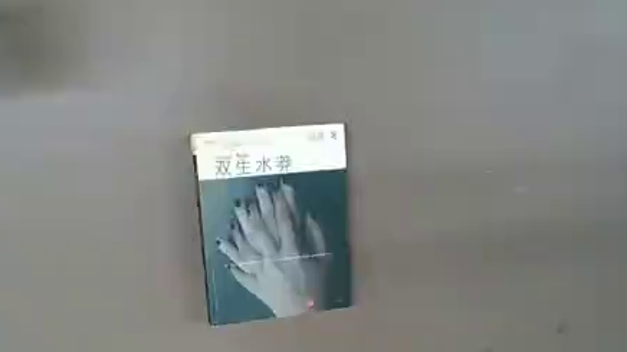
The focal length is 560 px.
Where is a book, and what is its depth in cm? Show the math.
Position in the image: (271, 184)
Edge pixels: (267, 128), (281, 317)
Size in pixels = √((281 - 267)² + (317 - 128)²) = 190 px
Actual size ≈ 21.0 cm
Depth = focal length × actual size / size in pixels = 560 × 21.0 / 190 = 61.9 cm
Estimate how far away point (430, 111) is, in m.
0.61
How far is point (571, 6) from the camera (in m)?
0.59
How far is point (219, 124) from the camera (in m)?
0.62
